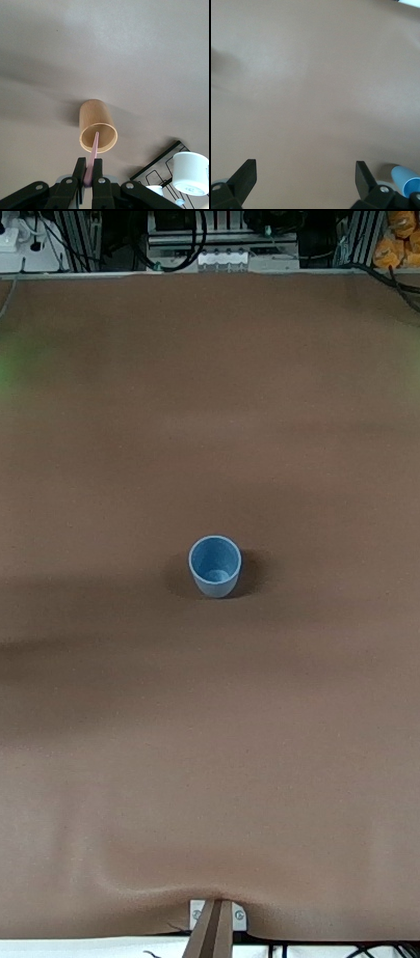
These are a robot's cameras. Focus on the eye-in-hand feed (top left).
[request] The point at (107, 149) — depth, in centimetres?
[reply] 37.7 centimetres
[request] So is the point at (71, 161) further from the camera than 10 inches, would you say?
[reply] Yes
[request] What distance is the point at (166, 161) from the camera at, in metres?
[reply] 0.577 metres
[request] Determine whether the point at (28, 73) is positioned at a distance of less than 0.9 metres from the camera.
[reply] Yes
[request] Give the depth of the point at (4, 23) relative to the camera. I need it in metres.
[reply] 0.354 metres
